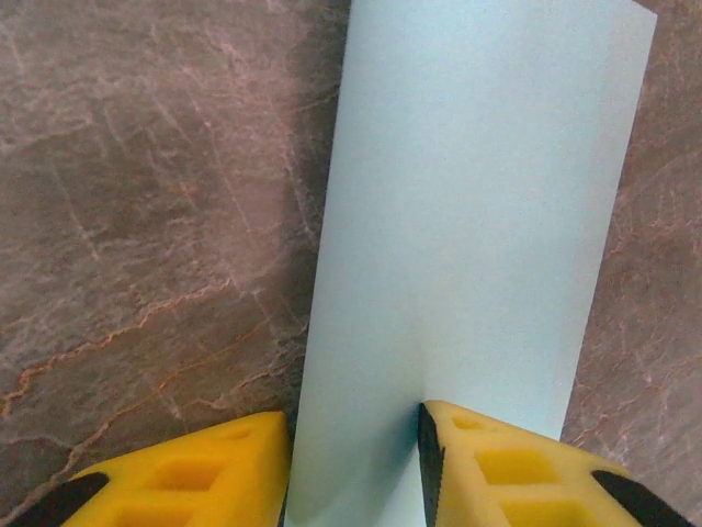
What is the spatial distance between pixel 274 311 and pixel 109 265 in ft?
0.101

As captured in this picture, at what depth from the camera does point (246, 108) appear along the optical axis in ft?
0.252

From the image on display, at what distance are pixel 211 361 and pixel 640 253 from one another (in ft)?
0.439

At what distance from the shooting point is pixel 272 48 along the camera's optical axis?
0.077 metres

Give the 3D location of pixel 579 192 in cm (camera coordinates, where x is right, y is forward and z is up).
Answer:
(6.5, 11.8, 2.0)

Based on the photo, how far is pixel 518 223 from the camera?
4.31 inches

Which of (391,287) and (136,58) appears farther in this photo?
(391,287)

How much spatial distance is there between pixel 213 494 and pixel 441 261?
66 millimetres

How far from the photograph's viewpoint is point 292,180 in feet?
0.273

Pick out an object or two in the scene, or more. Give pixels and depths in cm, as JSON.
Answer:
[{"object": "paper", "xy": [472, 209], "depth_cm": 10.2}]

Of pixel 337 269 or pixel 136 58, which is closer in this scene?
pixel 136 58

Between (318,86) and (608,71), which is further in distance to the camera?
(608,71)

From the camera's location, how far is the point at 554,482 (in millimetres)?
60

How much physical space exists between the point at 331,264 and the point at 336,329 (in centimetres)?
1.4

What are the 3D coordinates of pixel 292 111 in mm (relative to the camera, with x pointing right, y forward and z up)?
(-10, 81, 29)

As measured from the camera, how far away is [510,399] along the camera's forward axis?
0.120 meters

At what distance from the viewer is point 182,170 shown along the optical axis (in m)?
0.074

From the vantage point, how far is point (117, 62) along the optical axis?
2.65 inches
